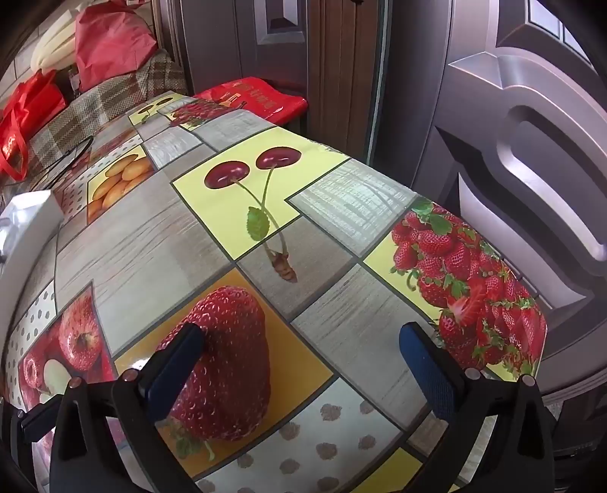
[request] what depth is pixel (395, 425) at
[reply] Around 0.082 meters.
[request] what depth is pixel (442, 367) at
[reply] Around 0.067 meters.
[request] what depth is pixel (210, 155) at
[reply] Around 0.202 meters.
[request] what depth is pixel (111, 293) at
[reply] Around 0.122 meters.
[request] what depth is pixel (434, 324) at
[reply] Around 0.106 meters.
